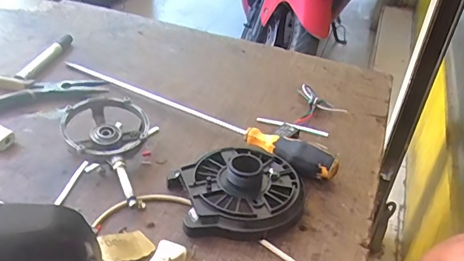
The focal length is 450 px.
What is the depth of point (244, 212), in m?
0.42
